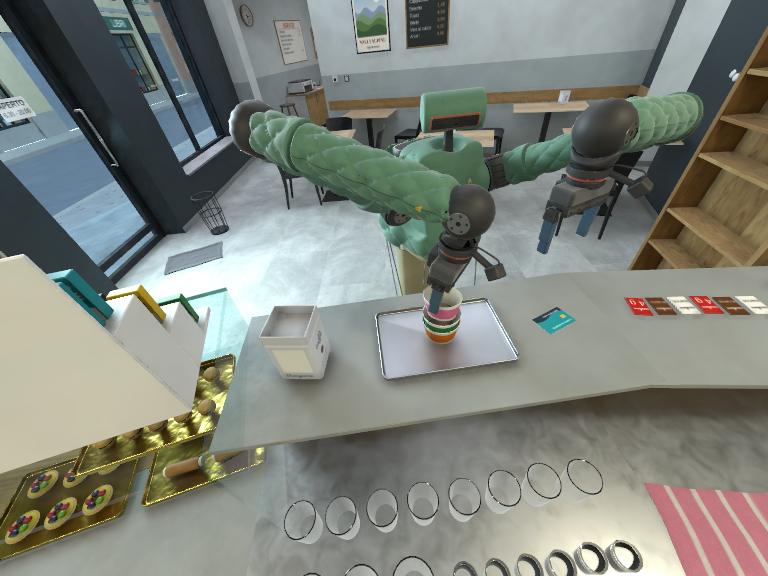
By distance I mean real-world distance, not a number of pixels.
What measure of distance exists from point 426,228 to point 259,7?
23.871ft

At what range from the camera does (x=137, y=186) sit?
3.322 metres

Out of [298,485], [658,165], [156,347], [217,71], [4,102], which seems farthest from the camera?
[217,71]

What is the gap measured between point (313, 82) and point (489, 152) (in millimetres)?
5035

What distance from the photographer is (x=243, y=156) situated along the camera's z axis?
5455mm

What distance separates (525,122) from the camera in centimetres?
432.5

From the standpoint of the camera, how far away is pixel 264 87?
6.000 m

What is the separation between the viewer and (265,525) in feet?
2.197

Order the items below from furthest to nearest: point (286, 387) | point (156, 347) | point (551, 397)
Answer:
point (286, 387) → point (551, 397) → point (156, 347)

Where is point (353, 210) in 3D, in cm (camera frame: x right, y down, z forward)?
(-39.4, -100.2, 377.4)

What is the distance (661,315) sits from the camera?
27.30 inches

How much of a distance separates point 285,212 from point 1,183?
2.336 metres

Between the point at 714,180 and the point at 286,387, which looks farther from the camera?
the point at 714,180

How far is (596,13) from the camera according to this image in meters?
3.430

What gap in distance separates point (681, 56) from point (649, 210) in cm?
183.2

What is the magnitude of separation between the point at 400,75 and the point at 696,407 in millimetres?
5124

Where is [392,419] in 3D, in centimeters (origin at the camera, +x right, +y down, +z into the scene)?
(1.6, 25.5, 56.5)

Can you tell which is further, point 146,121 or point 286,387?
point 146,121

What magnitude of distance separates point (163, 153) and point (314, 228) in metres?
1.993

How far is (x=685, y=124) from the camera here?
1.931 feet

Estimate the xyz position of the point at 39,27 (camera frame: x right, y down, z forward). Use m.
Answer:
(-2.874, -2.173, 2.436)

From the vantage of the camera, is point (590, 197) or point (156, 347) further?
point (590, 197)

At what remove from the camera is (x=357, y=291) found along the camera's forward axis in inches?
101.08
